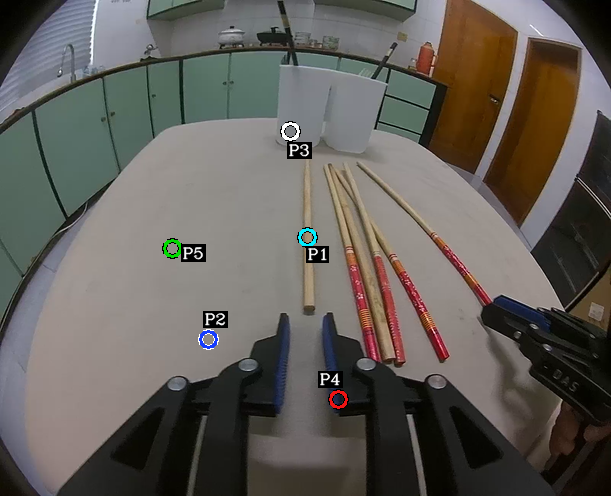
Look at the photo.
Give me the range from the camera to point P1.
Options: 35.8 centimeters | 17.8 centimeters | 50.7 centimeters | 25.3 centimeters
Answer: 17.8 centimeters
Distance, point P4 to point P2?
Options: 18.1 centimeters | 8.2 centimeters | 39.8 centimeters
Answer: 8.2 centimeters
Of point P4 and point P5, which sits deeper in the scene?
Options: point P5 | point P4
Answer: point P5
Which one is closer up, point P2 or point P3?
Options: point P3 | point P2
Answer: point P2
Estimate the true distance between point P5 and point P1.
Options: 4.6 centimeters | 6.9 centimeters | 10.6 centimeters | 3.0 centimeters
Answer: 10.6 centimeters
